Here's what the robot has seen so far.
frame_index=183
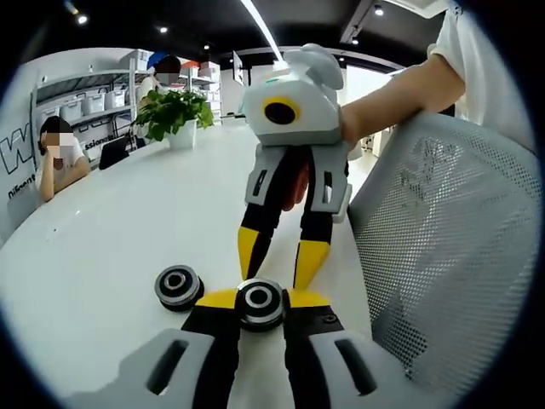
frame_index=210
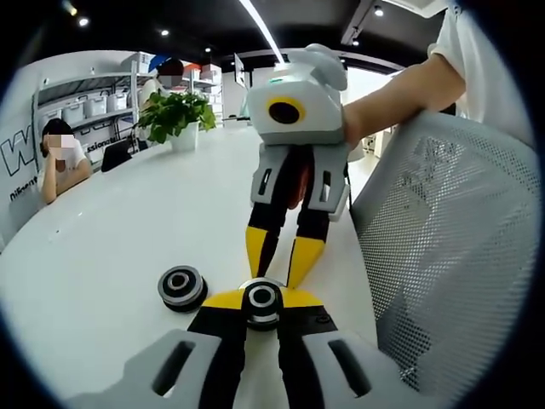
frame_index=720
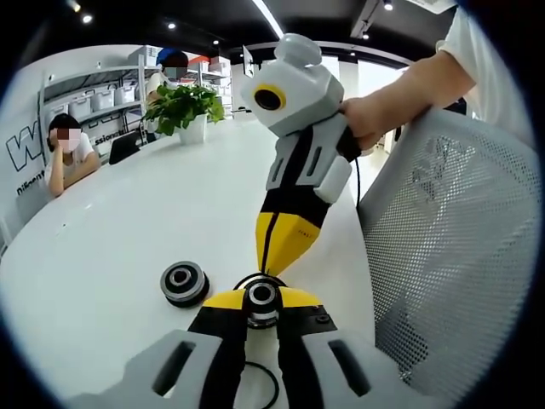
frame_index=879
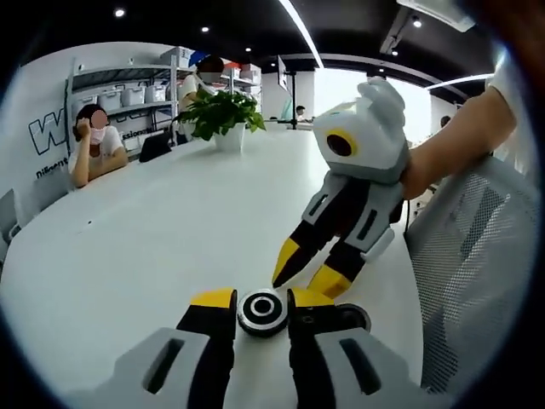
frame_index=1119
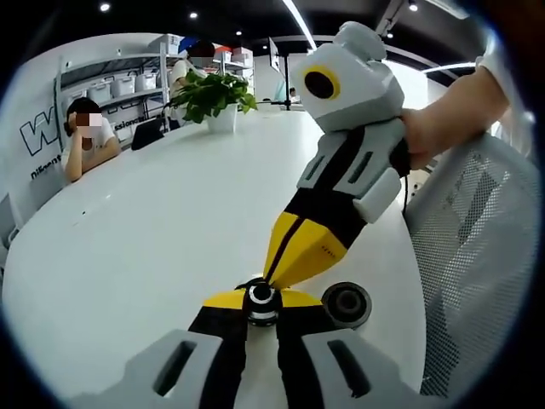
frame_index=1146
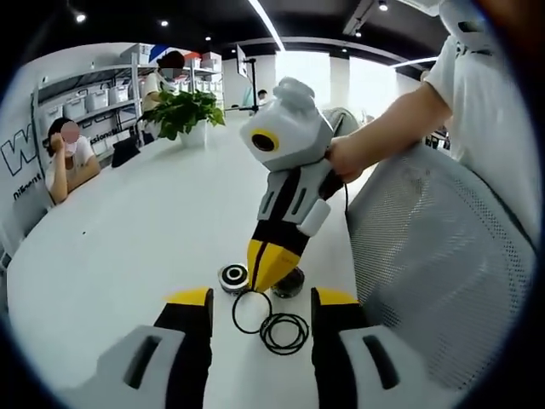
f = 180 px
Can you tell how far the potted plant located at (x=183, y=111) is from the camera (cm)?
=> 64.1
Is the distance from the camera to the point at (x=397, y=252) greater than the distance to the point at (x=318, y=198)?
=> Yep
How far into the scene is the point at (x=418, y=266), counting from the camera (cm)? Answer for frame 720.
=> 11.8
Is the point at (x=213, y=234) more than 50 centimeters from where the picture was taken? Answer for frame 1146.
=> Nope
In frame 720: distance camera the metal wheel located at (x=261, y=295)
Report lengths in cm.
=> 12.5
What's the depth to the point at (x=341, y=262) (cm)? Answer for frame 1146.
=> 24.1
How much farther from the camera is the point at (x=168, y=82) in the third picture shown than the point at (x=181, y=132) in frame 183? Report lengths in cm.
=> 39.6
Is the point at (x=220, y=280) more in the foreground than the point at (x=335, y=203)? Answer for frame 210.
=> Nope
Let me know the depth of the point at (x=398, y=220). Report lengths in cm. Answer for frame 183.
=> 16.4
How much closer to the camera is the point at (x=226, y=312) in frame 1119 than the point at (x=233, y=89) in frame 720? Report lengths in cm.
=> 461.0
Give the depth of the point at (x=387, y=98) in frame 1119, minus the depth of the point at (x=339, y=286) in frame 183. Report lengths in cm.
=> -6.7
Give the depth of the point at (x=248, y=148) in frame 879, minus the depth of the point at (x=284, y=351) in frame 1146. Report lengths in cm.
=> 66.3
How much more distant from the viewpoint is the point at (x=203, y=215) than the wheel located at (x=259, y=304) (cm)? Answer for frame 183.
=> 13.7
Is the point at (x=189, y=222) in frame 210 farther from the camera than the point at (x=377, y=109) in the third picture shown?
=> Yep
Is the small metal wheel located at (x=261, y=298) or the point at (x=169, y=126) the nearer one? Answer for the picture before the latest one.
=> small metal wheel located at (x=261, y=298)
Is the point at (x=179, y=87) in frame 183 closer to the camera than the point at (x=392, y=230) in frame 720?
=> Nope
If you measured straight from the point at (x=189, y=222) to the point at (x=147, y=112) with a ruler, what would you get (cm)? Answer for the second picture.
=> 70.3
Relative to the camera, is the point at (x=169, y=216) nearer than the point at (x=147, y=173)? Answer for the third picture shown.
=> Yep
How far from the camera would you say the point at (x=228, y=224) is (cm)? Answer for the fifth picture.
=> 22.2
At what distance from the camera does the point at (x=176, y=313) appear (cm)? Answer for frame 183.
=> 12.1
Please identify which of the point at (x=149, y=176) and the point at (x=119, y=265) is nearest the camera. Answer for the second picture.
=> point at (x=119, y=265)
